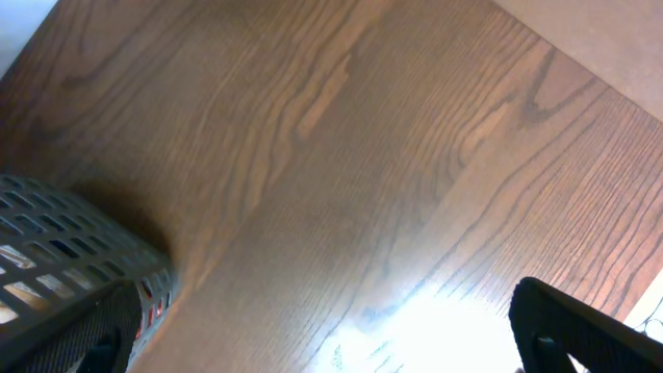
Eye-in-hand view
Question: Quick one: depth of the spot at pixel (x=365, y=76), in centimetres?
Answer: approx. 41.5 centimetres

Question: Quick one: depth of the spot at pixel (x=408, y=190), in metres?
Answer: approx. 0.415 metres

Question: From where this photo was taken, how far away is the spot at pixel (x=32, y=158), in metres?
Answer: approx. 0.414 metres

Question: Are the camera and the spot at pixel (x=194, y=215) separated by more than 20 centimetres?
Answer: yes

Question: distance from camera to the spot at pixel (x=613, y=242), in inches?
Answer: approx. 16.4 inches

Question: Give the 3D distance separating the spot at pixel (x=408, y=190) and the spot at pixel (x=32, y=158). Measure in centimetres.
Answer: approx. 46.8 centimetres

